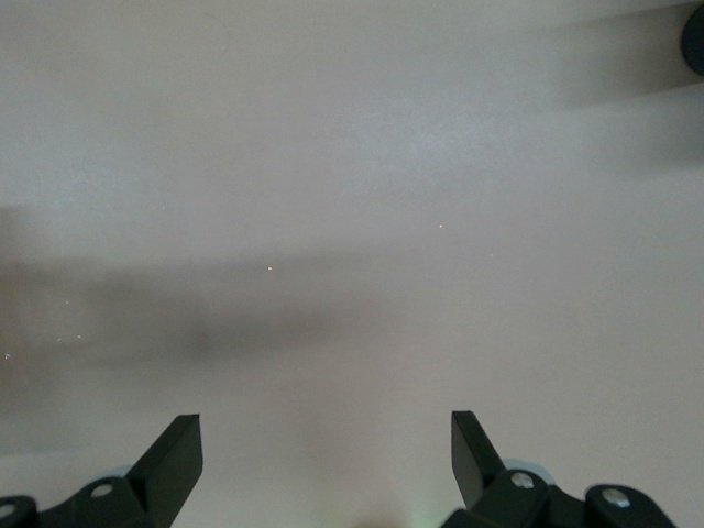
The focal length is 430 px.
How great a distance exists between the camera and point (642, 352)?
0.61 m

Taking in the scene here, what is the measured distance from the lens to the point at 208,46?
55.8 cm

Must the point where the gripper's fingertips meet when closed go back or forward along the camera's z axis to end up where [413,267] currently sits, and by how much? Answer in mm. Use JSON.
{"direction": "forward", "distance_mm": 437}

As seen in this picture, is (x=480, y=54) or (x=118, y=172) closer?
(x=480, y=54)

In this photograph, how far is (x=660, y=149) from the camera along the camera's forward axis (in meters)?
0.56

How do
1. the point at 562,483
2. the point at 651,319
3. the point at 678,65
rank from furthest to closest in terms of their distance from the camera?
the point at 562,483 → the point at 651,319 → the point at 678,65

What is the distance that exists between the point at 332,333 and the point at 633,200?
1.484 feet

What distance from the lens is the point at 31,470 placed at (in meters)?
0.69

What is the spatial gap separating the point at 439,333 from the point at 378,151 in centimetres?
27.2

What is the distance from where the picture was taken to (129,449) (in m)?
0.68

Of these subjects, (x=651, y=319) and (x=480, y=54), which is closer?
(x=480, y=54)

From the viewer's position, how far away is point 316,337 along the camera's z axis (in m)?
0.63

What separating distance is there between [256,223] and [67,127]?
29.3 cm

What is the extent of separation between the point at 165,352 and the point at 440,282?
42.3 cm

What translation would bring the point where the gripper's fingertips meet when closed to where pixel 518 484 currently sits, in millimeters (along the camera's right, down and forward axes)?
(51, -6, -60)

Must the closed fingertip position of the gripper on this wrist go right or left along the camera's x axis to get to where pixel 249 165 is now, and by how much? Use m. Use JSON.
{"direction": "left", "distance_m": 0.134}

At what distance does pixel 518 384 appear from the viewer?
626 millimetres

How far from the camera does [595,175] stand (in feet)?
1.86

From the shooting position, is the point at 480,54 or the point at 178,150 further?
the point at 178,150

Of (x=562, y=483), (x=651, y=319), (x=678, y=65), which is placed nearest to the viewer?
(x=678, y=65)

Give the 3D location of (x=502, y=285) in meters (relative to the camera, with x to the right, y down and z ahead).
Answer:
(0.208, 0.028, 0.600)

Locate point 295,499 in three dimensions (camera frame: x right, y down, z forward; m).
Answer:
(-0.095, 0.376, 0.678)

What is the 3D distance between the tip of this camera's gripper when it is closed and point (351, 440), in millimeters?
534

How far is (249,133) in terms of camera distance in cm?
57.6

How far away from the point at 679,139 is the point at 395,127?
1.219ft

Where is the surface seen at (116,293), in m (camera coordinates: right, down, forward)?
(-0.354, 0.041, 0.627)

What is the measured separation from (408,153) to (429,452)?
448 millimetres
